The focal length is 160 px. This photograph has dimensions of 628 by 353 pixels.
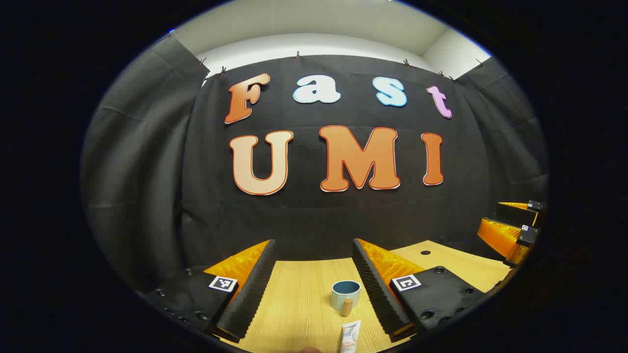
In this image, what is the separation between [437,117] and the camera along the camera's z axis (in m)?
0.636

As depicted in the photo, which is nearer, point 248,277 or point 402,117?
point 248,277

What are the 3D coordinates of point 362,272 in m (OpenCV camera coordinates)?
(0.040, 0.088, 0.100)

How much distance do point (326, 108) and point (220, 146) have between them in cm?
55.9

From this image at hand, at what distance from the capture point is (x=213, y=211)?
630mm

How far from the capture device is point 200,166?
61.3 centimetres

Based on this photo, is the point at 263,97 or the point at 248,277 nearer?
the point at 248,277

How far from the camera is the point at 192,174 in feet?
1.887

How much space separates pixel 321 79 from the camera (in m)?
0.665

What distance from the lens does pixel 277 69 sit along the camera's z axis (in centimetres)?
66.9

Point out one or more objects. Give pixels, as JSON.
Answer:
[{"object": "wooden desktop", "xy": [299, 304]}, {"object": "white toothpaste tube", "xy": [350, 338]}, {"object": "blue-grey cup", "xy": [345, 293]}]

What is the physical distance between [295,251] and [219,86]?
1180mm

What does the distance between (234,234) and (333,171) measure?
59.5cm

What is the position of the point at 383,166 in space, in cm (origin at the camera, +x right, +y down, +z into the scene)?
(31.3, -5.9, 64.0)

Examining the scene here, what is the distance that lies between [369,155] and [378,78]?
0.555 metres

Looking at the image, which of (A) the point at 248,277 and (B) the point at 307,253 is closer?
(A) the point at 248,277

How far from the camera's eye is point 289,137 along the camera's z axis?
2.146 feet

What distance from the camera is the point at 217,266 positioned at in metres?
0.079
